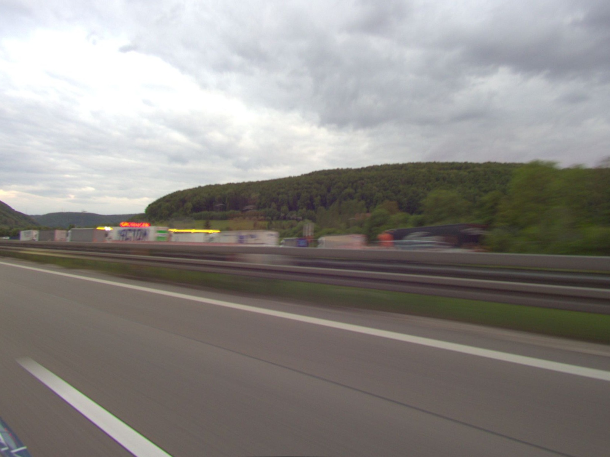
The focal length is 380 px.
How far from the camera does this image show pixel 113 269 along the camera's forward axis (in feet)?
50.4

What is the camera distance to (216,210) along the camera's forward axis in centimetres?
5266

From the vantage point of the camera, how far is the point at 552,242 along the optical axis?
2799 inches

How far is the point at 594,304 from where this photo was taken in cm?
507

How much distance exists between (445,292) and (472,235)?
35.7 m

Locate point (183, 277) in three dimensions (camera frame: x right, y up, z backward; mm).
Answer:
(-4014, -1559, -12422)

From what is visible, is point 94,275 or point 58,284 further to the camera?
point 94,275

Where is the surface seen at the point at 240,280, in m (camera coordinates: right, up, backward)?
(-1.96, -1.52, -11.39)

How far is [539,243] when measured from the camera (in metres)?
72.7

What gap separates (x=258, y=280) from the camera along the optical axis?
35.4 ft

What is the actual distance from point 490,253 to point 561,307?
3.77 ft

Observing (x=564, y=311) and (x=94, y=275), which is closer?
(x=564, y=311)

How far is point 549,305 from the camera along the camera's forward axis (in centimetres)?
539

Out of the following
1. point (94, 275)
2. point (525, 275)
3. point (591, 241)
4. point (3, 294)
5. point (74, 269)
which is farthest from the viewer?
point (591, 241)

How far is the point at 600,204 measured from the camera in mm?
81866

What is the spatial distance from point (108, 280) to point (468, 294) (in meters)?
10.8

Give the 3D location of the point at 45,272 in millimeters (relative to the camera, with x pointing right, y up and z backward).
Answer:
(-10448, -1737, -14887)

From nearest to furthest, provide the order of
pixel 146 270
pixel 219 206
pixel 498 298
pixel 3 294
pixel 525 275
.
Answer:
pixel 498 298 → pixel 525 275 → pixel 3 294 → pixel 146 270 → pixel 219 206

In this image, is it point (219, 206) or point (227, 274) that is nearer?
point (227, 274)

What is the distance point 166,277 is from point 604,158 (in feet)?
317

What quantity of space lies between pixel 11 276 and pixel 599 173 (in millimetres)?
97801

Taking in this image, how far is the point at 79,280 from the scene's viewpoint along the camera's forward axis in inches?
482

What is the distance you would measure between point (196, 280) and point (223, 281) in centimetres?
84
